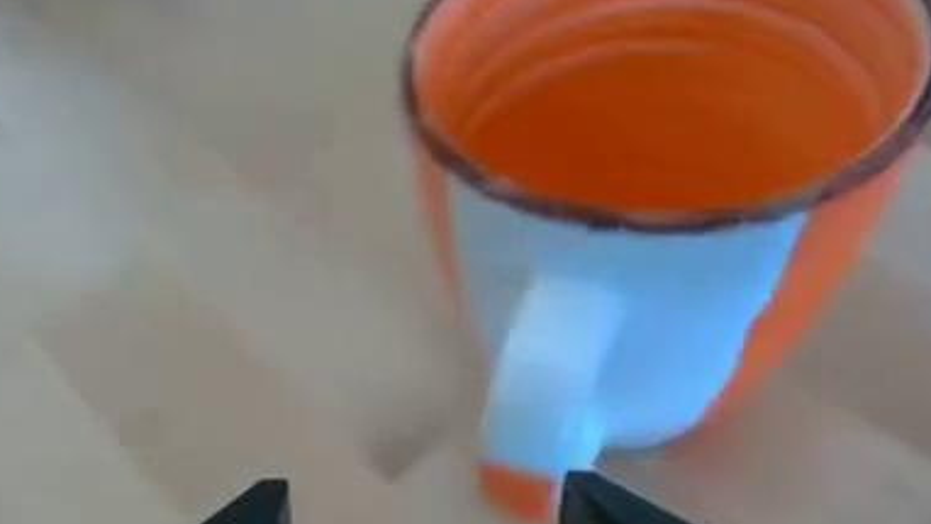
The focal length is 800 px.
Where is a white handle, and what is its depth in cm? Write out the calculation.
Location: (539, 430)
Opposite edges: (492, 386), (597, 407)
Size in the image = sqrt((597 - 492)^2 + (407 - 386)^2) = 107 px
Physical size ≈ 1.8 cm
Distance from the camera = focal length * physical size / size in the image = 800 * 1.8 / 107 = 13.5 cm
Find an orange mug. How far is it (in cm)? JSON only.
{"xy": [676, 88], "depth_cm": 17.1}
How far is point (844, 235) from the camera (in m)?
0.134
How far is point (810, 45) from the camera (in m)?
0.154
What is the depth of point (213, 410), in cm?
24.2
